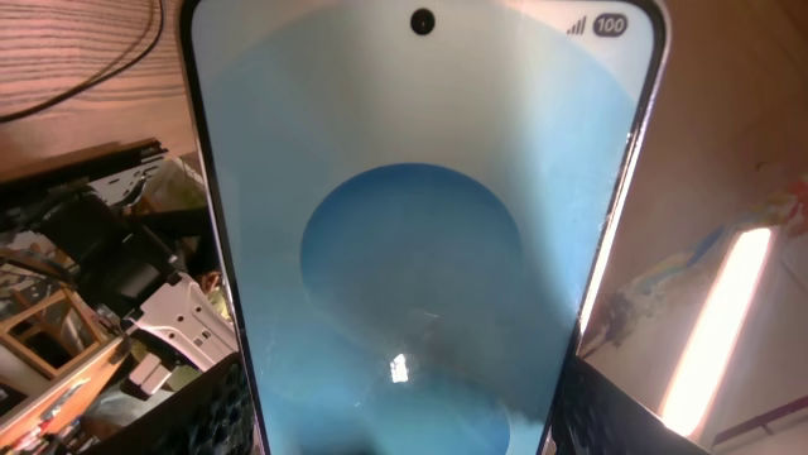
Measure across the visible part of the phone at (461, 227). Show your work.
Real span ≈ 7.1 cm
Edge pixels: (216, 227), (614, 227)
Span in pixels = 614 − 216 = 398 px
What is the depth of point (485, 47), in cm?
6.1
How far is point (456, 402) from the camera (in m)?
0.091
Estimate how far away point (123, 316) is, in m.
0.401
